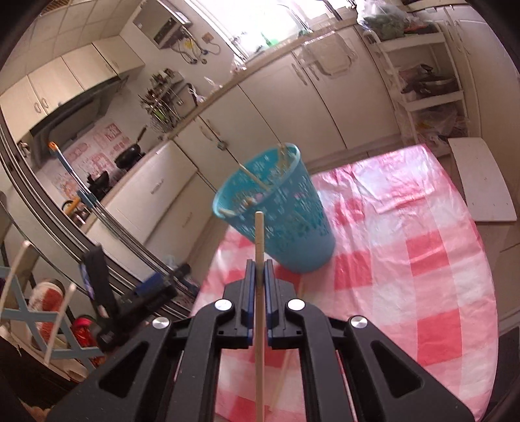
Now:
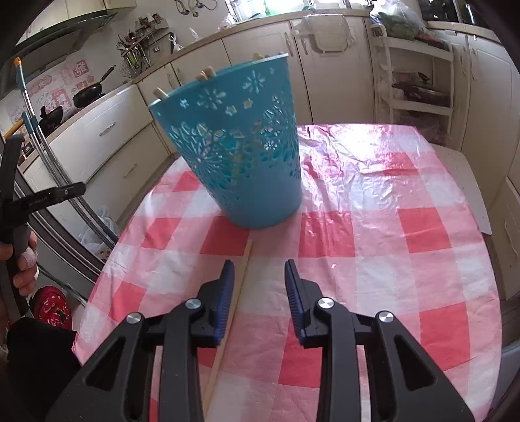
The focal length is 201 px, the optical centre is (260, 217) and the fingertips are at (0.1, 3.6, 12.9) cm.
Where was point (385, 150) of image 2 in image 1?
[398, 182]
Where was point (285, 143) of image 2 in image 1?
[311, 219]
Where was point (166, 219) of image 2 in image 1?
[237, 271]
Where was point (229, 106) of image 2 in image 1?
[271, 215]
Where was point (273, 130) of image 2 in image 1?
[301, 217]
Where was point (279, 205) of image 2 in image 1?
[318, 254]
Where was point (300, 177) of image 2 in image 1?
[331, 229]
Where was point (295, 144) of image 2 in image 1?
[320, 213]
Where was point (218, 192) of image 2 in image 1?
[274, 255]
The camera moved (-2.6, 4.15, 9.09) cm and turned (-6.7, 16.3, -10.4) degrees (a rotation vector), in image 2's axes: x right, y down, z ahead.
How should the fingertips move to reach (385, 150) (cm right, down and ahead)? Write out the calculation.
In image 1: (398, 182)
Lens distortion: too large to triangulate
Estimated depth: about 25.0 cm
Right of the camera: about 19.1 cm
Down from the camera: about -10.2 cm
From the fingertips = (right, down, depth) - fingertips = (19.1, -10.2, 25.0) - (0.1, 3.6, 12.9) = (19.0, -13.8, 12.1) cm
Would the fingertips close on that exact spot? no
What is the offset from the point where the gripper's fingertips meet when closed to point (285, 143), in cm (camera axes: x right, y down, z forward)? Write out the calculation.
In image 1: (311, 219)
Lens distortion: too large to triangulate
Estimated depth: about 16.0 cm
Right of the camera: about 2.1 cm
Down from the camera: about -6.2 cm
From the fingertips = (right, down, depth) - fingertips = (2.1, -6.2, 16.0) - (0.1, 3.6, 12.9) = (2.0, -9.8, 3.1) cm
Would the fingertips close on that exact spot? no
